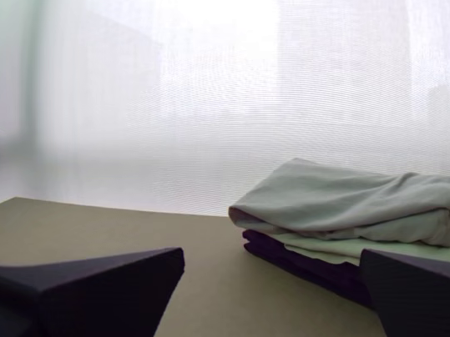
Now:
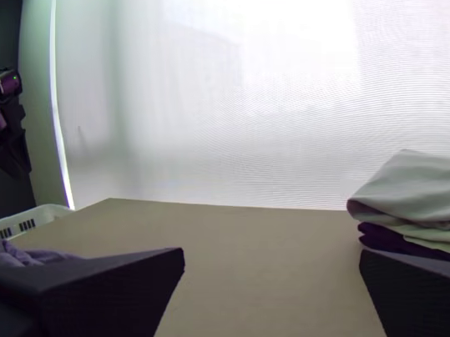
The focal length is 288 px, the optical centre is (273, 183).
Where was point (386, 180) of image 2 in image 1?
[269, 189]
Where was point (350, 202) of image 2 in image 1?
[231, 209]
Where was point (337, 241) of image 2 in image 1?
[224, 248]
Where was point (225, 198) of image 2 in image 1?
[123, 201]
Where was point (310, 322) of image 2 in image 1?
[188, 327]
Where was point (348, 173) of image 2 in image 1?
[242, 180]
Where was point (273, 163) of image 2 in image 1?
[169, 168]
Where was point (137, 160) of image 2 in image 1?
[43, 159]
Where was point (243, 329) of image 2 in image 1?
hidden
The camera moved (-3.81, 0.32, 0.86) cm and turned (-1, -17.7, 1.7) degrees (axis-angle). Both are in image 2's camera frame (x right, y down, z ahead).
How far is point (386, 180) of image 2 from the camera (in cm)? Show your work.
Match in image 1: (269, 189)
Lens distortion: too large to triangulate
Depth by eye ≈ 37.6 cm
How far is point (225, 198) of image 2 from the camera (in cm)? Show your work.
Match in image 1: (123, 201)
Lens distortion: too large to triangulate
Depth by eye ≈ 74.7 cm
